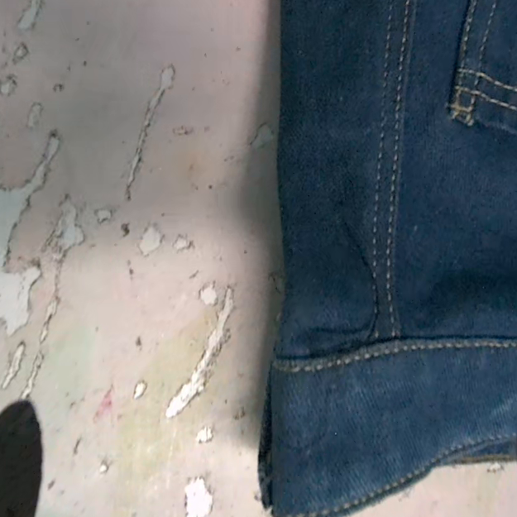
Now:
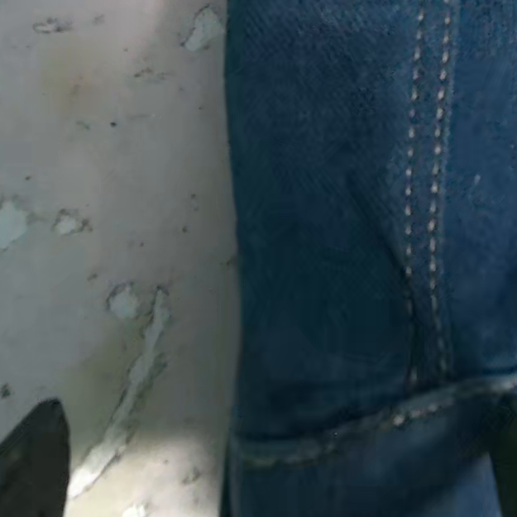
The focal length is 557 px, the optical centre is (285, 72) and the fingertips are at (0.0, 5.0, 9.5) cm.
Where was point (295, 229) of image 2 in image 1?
[313, 246]
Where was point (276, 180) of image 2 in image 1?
[303, 219]
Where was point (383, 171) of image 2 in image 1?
[361, 217]
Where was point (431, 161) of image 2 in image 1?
[388, 214]
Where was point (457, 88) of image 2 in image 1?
[403, 175]
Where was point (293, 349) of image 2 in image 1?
[310, 309]
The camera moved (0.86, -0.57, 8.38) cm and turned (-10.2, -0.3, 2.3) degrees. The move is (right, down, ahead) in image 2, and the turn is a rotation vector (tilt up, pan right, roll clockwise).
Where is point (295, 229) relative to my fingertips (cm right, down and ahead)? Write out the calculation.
Match in image 1: (313, 246)
Lens distortion: small, but non-square pixels can throw off triangulation
Estimated depth ≈ 9.8 cm
Right of the camera ≈ 0.2 cm
Down from the camera ≈ 2.6 cm
Offset = (right, down, depth) − fingertips = (0.2, 2.6, 9.8) − (0.0, 5.0, 9.5) = (0.2, -2.4, 0.3) cm
Is that point where the fingertips would close? no
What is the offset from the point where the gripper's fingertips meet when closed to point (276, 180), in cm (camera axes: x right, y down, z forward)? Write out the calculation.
Match in image 1: (303, 219)
Lens distortion: small, but non-square pixels can throw off triangulation
Estimated depth ≈ 9.9 cm
Right of the camera = (x − centre x) × depth / focal length = (276 − 285) × 9.9 / 557 = -0.2 cm
Down from the camera = (y − centre y) × depth / focal length = (180 − 72) × 9.9 / 557 = 1.9 cm
Offset = (right, down, depth) − fingertips = (-0.2, 1.9, 9.9) − (0.0, 5.0, 9.5) = (-0.2, -3.1, 0.4) cm
Is that point where the fingertips would close? no
